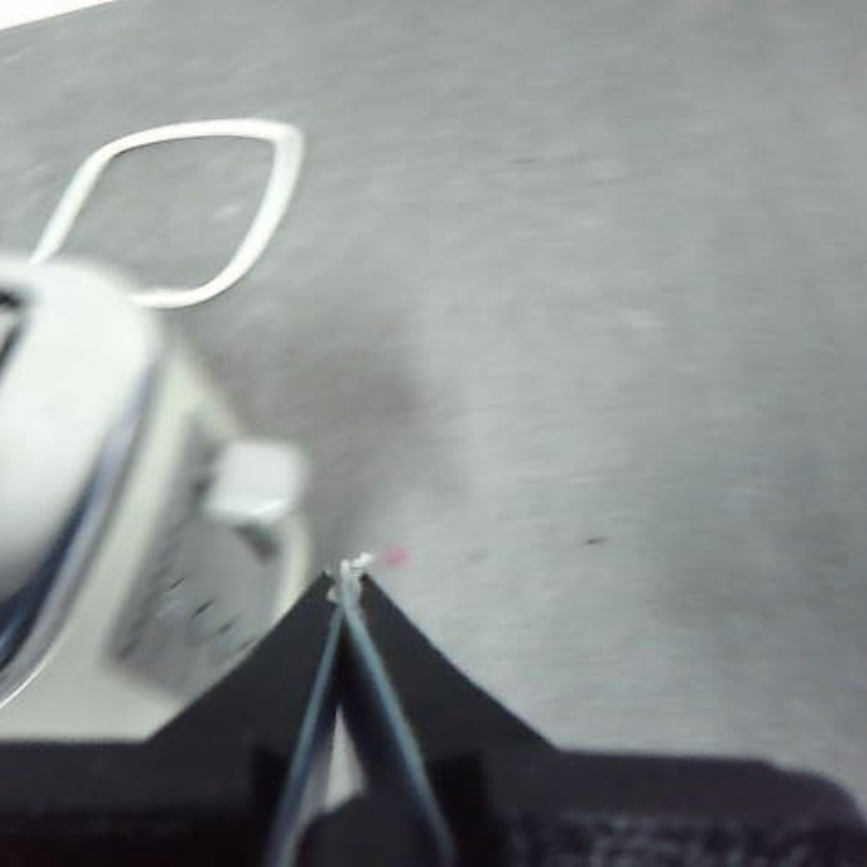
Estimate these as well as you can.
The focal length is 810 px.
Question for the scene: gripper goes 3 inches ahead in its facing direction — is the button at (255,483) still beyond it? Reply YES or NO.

YES

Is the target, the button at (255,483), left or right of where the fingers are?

left

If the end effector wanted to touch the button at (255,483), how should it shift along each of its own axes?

left by 1.3 inches, down by 1.4 inches, forward by 4.7 inches

